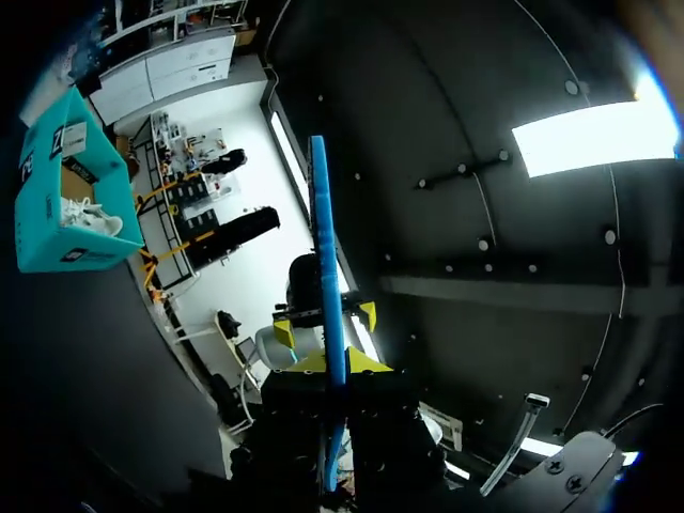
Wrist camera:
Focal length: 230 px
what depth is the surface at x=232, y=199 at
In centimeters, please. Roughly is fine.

~285 centimeters

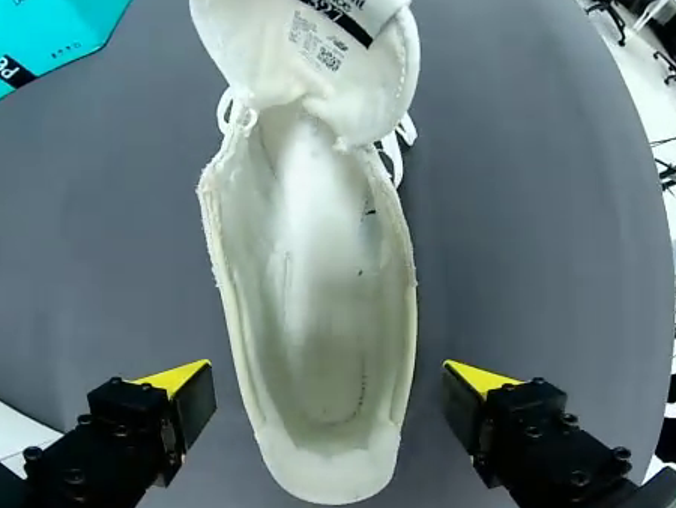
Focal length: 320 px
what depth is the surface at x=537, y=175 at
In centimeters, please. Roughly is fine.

~22 centimeters

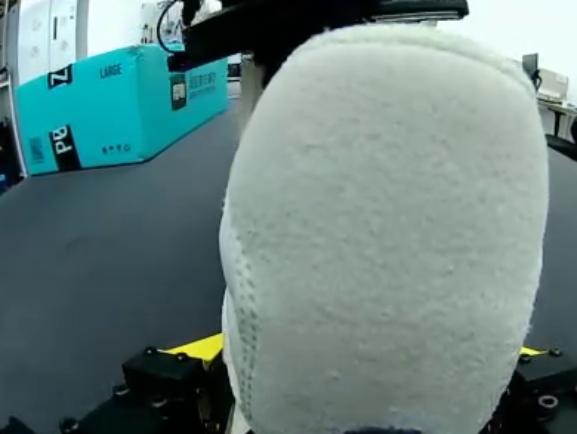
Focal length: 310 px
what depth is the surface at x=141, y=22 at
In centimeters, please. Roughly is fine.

~279 centimeters

